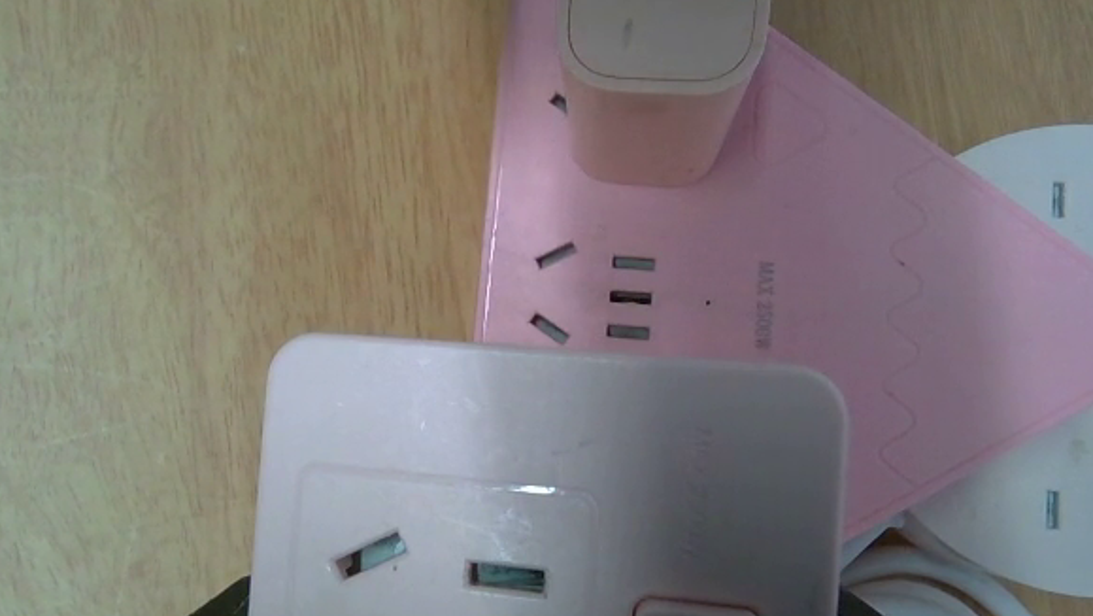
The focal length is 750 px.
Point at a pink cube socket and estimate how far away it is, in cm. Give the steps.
Position in the image: (546, 565)
Endpoints: (254, 570), (836, 608)
Span in the image = √((836 - 254)² + (608 - 570)²) = 583 px
True span ≈ 5.7 cm
Distance = focal length × true span / span in the image = 750 × 5.7 / 583 = 7.3 cm
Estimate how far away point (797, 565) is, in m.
0.069
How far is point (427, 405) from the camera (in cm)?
7.5
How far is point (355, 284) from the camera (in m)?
0.163
